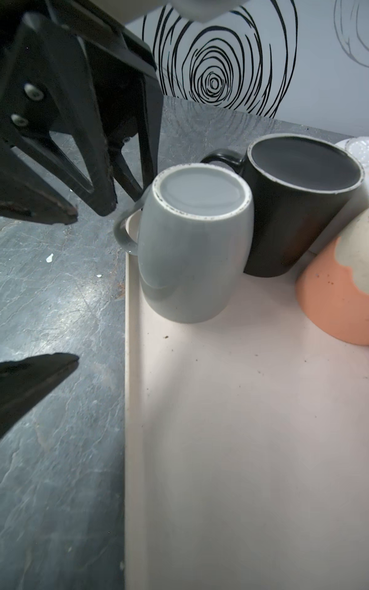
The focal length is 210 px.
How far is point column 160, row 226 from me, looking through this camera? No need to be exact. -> Relative to the camera, point column 160, row 226 sits at a depth of 11cm.
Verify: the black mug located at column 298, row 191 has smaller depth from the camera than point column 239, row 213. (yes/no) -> no
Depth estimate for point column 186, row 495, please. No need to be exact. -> As far as I can tell, point column 186, row 495 is 12cm from the camera.
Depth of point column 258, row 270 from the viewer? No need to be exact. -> The camera sees point column 258, row 270 at a depth of 20cm.
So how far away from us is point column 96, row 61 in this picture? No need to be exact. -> Seen from the camera, point column 96, row 61 lies at a depth of 11cm.
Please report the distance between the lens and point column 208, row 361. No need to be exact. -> As far as I can tell, point column 208, row 361 is 17cm from the camera.
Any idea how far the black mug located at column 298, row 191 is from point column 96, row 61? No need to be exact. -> The distance of the black mug located at column 298, row 191 from point column 96, row 61 is about 13cm.
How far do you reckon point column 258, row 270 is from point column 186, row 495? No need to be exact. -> distance from point column 258, row 270 to point column 186, row 495 is roughly 18cm
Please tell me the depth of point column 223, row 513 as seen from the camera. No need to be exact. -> Point column 223, row 513 sits 12cm from the camera.
